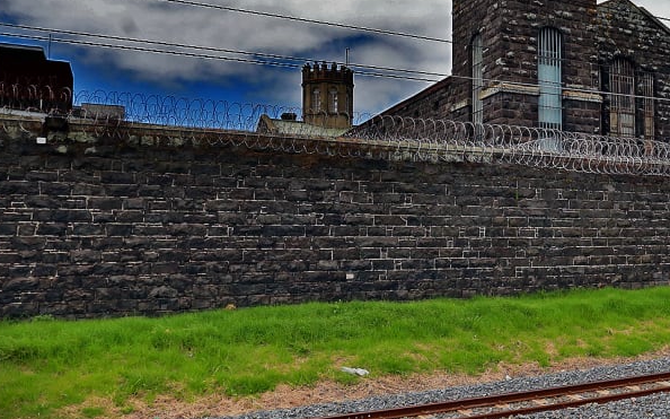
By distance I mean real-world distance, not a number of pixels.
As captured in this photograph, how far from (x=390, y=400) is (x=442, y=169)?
579 centimetres

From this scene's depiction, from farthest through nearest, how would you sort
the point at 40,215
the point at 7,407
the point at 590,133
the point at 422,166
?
the point at 590,133
the point at 422,166
the point at 40,215
the point at 7,407

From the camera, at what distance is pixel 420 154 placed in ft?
41.8

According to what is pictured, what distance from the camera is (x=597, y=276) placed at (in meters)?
13.9

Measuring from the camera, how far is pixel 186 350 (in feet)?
32.1

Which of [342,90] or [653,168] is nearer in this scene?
[653,168]

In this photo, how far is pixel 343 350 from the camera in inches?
399

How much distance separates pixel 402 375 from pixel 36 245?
250 inches

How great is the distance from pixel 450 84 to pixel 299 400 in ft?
50.2

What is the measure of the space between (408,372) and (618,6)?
60.7 ft

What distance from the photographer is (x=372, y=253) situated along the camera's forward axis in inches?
485

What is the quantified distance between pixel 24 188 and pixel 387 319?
647 centimetres

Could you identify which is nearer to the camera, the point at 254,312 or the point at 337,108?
the point at 254,312

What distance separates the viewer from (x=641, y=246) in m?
14.4

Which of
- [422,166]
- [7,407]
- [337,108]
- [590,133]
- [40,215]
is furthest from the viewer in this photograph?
[337,108]

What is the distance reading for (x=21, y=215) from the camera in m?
10.7

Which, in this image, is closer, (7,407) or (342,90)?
(7,407)

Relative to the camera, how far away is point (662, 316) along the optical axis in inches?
496

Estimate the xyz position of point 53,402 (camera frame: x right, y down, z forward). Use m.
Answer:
(-3.56, 2.48, 8.42)

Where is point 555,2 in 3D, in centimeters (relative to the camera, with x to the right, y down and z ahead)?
(697, -653, 1838)

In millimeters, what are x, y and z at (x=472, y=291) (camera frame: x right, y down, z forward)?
(2978, 1776, 12880)

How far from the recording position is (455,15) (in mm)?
20644

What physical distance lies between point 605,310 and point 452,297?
10.8ft
